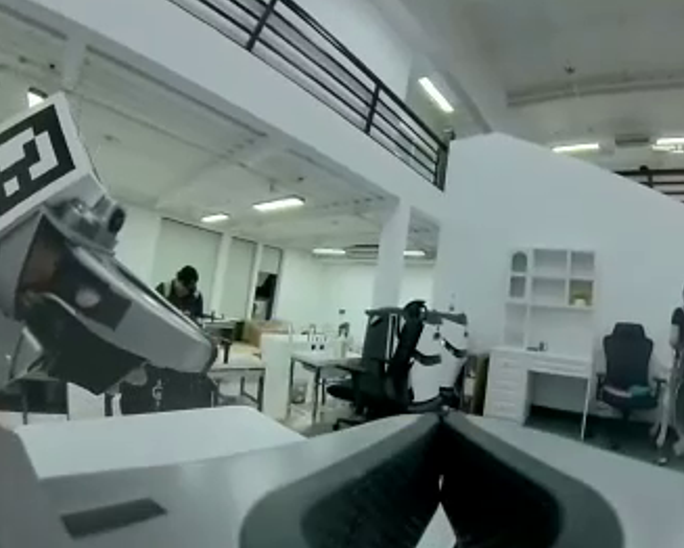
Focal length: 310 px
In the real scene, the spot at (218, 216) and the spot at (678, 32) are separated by 8.92 m, point to point.
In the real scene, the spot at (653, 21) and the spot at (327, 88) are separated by 5.42 m, point to point.
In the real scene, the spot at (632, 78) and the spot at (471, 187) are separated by 4.61 m, point to point.
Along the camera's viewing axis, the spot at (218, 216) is 6.08 m out.
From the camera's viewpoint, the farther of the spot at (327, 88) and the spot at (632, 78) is the spot at (632, 78).
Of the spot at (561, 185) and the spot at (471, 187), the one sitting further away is the spot at (471, 187).
